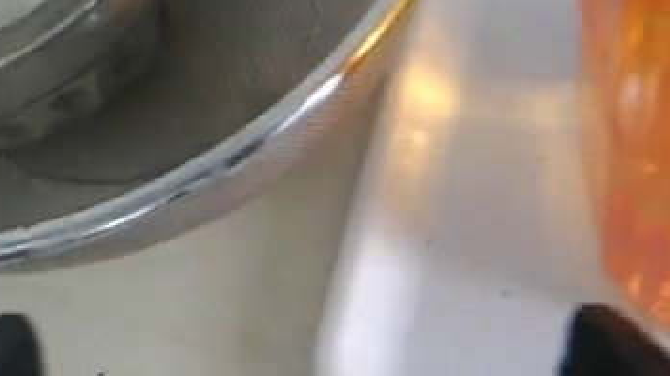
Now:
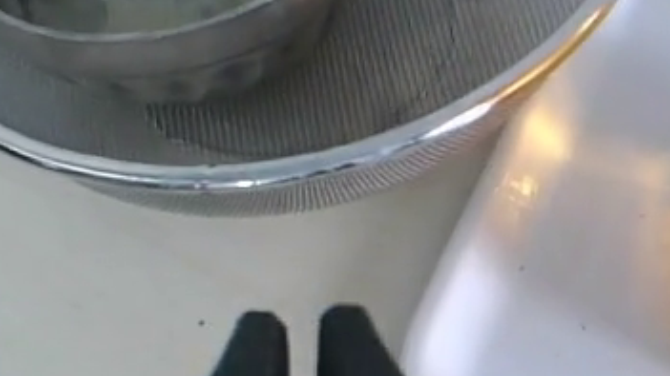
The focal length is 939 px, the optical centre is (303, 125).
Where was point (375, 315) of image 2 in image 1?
[282, 331]
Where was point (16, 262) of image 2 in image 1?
out of view
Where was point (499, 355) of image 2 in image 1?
[420, 345]
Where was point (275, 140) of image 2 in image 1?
[143, 162]
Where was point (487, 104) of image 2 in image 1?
[323, 87]
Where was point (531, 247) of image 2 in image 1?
[434, 217]
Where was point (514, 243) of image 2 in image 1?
[416, 217]
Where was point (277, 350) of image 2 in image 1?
on the gripper
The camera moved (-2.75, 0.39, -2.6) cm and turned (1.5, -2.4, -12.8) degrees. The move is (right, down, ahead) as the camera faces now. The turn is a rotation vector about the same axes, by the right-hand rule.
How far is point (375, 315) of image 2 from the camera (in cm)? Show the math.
Match in image 1: (282, 331)
Lens distortion: small
Corrected for the turn = (282, 331) rotated by (-1.5, 2.4, 12.8) degrees = (273, 351)
Disparity in x = 273 − 375 = -102 px
Pixels from centre = 273 − 303 = -30 px
Depth = (focal length × move right − pixels from centre × move ahead) ÷ disparity = (939 × (-2.75) − (-30) × (-2.6)) ÷ (-102) = (-2582.25 − 78) ÷ (-102) = -2660.25 ÷ (-102) = 26.1 cm
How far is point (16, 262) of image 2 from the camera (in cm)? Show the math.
Match in image 1: out of view, so can't triangulate
Depth ≈ 28.9 cm
